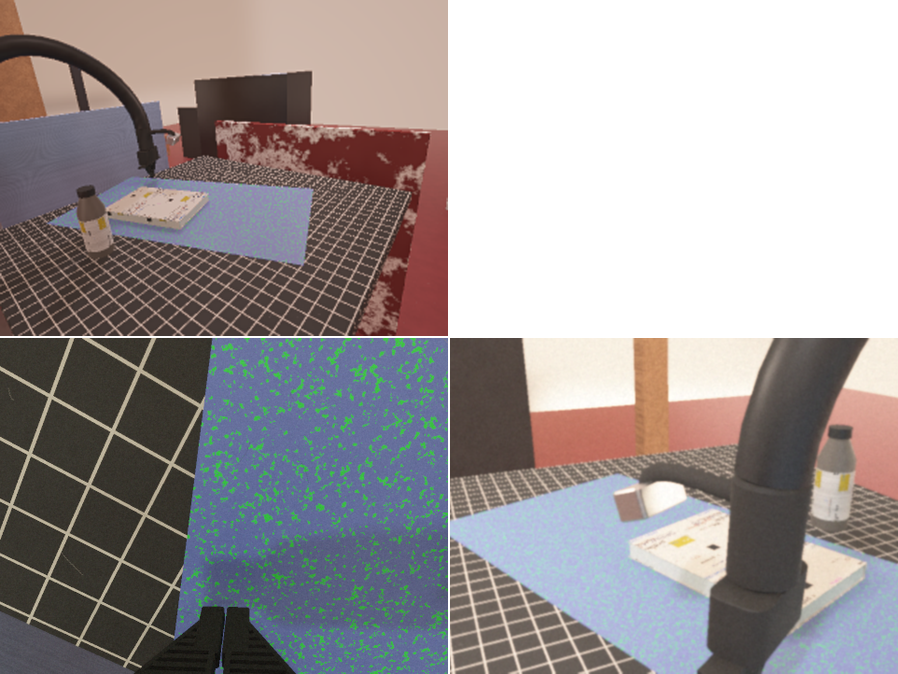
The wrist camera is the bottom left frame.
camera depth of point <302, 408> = 121 mm
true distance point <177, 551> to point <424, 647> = 117 mm
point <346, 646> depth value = 154 mm
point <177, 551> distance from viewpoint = 145 mm
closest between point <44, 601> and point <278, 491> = point <278, 491>
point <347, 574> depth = 142 mm
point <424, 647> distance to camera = 151 mm
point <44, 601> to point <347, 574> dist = 133 mm
